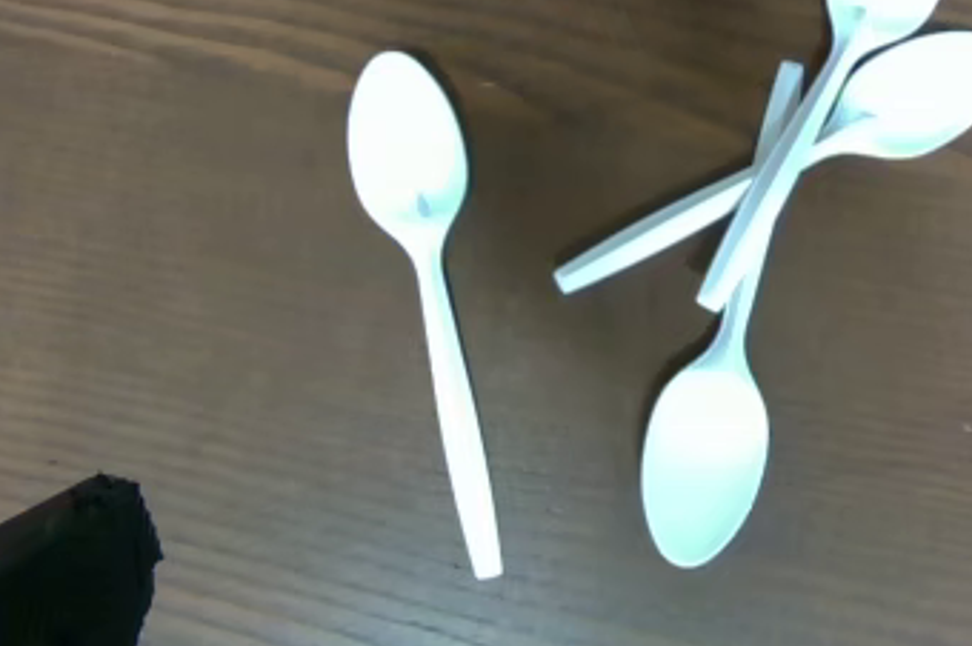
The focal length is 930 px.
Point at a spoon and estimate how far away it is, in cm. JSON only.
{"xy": [407, 152], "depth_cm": 30.3}
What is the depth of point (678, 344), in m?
0.300
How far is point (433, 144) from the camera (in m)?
0.303
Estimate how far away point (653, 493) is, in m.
0.283
